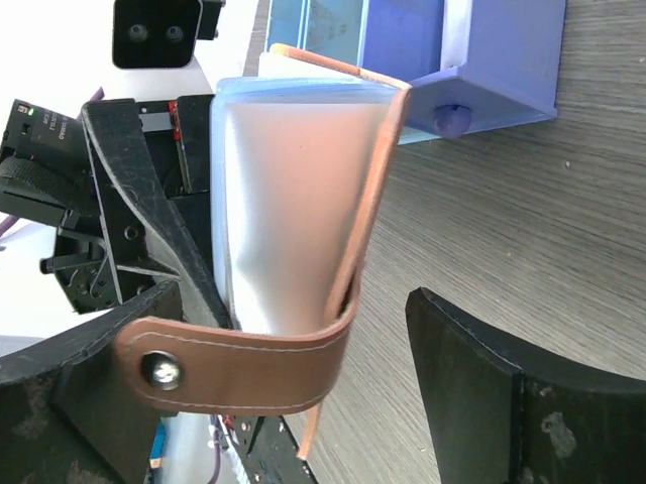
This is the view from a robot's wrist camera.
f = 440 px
- sensor-to-snap strap at [235, 363] distance: 9.9 cm
- sensor-to-point [73, 234] distance: 28.5 cm
- sensor-to-blue divided tray at [497, 61] distance: 19.2 cm
- sensor-to-point [439, 106] distance: 22.5 cm
- sensor-to-point [426, 439] distance: 27.3 cm
